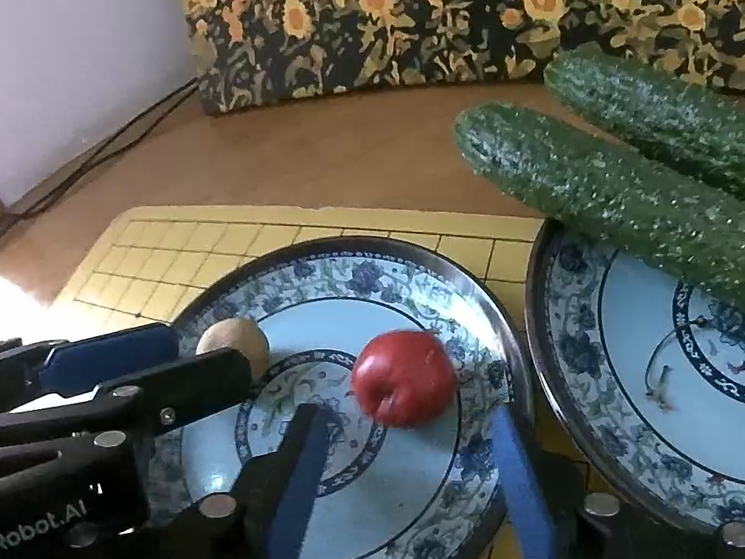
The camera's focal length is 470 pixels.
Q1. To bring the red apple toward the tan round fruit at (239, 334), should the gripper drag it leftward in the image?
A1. yes

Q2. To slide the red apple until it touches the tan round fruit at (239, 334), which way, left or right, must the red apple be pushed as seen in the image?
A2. left

